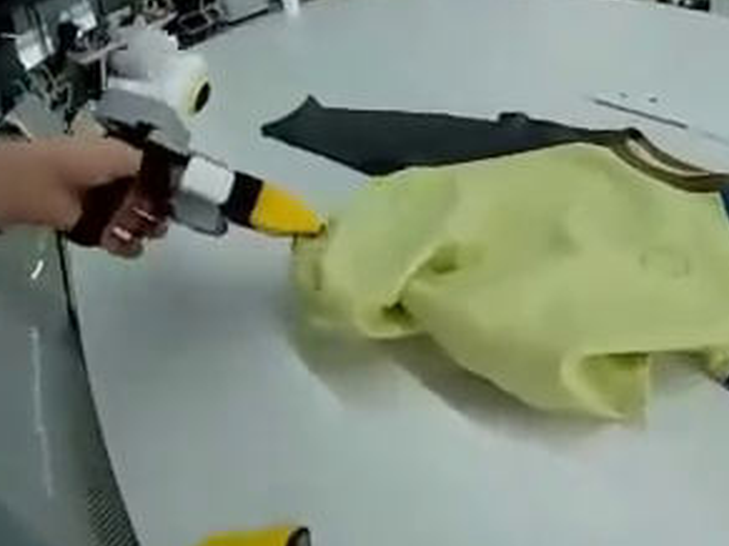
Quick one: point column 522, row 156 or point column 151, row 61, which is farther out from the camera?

point column 522, row 156

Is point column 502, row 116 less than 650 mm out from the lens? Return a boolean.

true

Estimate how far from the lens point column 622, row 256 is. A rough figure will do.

about 294 mm

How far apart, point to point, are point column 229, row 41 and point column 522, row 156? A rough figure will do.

about 1311 mm

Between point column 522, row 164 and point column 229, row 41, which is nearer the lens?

point column 522, row 164

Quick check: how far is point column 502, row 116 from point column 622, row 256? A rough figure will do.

about 260 mm

